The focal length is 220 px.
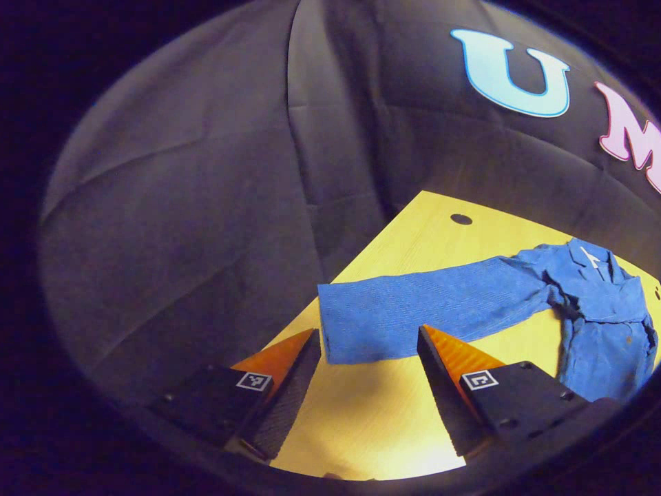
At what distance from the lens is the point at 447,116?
16.24 inches

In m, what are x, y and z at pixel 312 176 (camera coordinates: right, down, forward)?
(-0.060, -0.240, 0.626)

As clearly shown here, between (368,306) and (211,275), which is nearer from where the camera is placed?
(368,306)

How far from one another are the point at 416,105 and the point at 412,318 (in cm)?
58.2

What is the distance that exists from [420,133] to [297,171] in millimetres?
365

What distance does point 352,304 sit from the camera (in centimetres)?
28.2

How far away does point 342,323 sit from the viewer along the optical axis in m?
0.26

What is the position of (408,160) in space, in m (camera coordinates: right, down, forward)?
(0.221, -0.298, 0.573)

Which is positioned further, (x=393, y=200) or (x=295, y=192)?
(x=393, y=200)

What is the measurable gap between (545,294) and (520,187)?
0.37 meters

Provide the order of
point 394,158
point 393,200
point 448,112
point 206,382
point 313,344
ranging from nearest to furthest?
point 206,382
point 313,344
point 448,112
point 394,158
point 393,200

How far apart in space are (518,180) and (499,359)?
0.51m

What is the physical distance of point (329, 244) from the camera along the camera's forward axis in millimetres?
760

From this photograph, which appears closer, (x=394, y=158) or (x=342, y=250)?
(x=394, y=158)

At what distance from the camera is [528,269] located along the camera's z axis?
26.2 cm

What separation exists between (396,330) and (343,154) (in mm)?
584

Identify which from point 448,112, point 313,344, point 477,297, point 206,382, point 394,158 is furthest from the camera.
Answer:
point 394,158

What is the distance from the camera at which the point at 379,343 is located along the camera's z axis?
22.6cm

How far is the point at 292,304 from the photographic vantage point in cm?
70.9

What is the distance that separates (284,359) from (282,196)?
0.54 m

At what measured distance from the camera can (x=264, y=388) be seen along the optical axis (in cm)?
6.6

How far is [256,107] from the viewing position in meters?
0.43

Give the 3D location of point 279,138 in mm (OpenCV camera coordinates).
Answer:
(-147, -325, 509)
